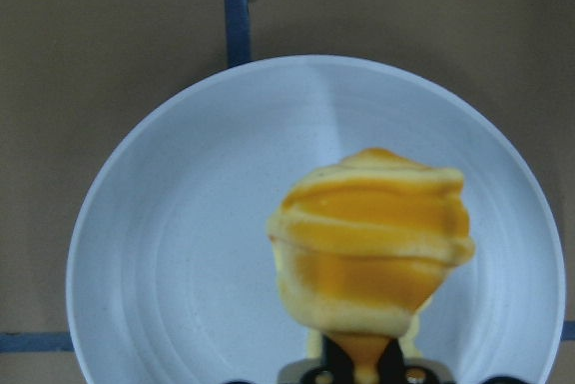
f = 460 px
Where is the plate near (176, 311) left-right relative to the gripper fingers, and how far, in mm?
78 mm left
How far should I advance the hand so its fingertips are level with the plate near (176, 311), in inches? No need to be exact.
2 in
